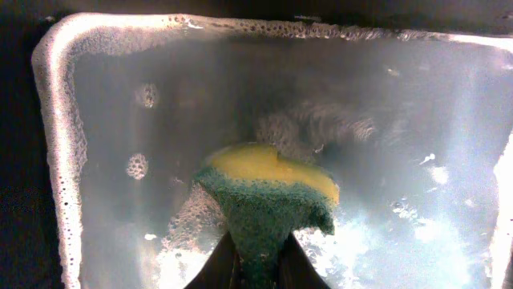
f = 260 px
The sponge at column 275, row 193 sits 0.9 inches from the gripper's fingertips.
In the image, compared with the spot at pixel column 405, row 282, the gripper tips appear higher.
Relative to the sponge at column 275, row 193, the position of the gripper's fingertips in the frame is lower.
